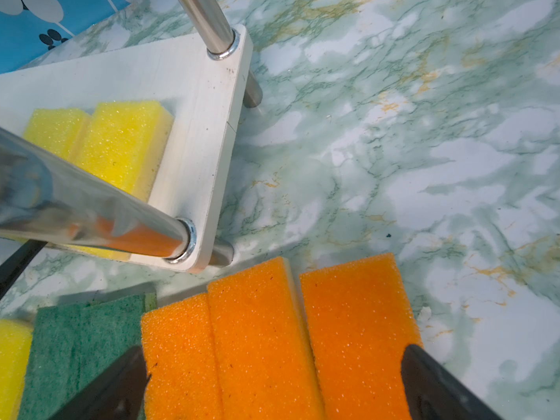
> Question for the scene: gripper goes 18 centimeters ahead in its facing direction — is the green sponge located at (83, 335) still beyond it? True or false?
False
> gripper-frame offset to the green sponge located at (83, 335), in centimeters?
17.6 centimeters left, 12.3 centimeters down, 11.0 centimeters forward
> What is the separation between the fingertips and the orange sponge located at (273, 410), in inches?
4.3 inches
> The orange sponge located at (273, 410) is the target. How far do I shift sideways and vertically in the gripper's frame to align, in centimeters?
0.2 centimeters right, 10.2 centimeters down
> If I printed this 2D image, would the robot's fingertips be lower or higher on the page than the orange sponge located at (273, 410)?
Higher
